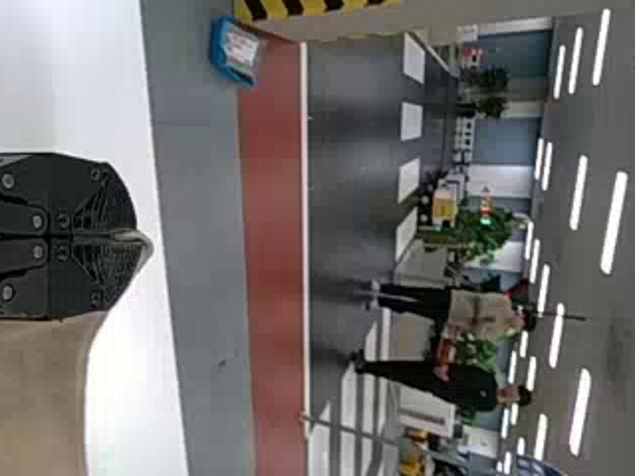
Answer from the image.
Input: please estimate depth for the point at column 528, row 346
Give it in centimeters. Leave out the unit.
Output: 1089.6
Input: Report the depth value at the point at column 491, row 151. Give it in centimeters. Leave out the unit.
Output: 1440.4
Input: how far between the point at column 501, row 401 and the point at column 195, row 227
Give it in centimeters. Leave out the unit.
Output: 390.4
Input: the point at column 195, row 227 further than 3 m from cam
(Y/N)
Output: N
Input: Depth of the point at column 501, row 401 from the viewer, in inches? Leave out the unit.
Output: 176.6
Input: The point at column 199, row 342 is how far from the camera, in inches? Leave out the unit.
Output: 80.2
